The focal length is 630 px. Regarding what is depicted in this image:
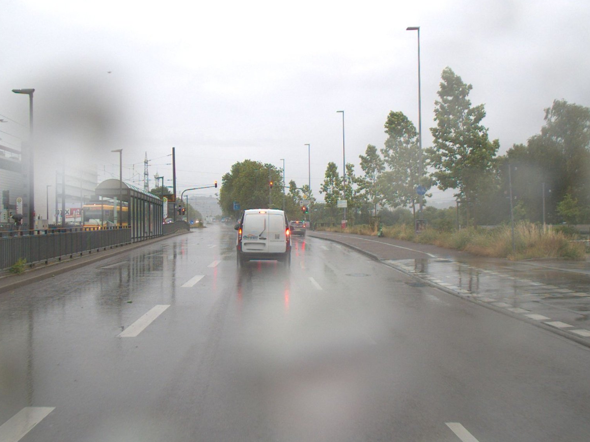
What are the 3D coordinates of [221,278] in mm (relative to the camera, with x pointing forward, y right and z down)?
(16478, -1927, 1438)

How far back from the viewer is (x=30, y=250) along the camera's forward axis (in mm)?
16049

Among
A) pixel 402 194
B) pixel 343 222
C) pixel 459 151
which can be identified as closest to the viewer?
pixel 459 151

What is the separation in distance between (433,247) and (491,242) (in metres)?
5.52

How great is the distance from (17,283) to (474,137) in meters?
23.4

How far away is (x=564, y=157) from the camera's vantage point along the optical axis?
7234 centimetres

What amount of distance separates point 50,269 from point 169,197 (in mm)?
48675

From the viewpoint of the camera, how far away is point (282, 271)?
19.2 metres

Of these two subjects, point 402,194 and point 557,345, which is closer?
point 557,345

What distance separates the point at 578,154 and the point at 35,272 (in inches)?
2707

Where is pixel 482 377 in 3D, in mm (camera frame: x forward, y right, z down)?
(6308, 1860, 1484)

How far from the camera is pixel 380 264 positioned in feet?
71.7

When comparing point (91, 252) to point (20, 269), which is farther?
point (91, 252)

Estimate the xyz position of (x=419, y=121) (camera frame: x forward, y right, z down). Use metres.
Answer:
(37.67, 7.40, -5.67)

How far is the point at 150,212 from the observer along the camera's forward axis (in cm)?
4130

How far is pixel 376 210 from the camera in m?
56.9

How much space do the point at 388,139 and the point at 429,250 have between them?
1756 centimetres

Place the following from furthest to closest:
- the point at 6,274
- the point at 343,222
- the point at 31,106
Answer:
the point at 343,222
the point at 31,106
the point at 6,274

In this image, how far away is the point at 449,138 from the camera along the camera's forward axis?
30649 millimetres

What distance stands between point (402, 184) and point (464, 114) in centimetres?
1269

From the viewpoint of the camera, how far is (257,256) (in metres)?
19.2

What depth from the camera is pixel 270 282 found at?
19.2 metres

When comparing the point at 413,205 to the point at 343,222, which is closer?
the point at 413,205
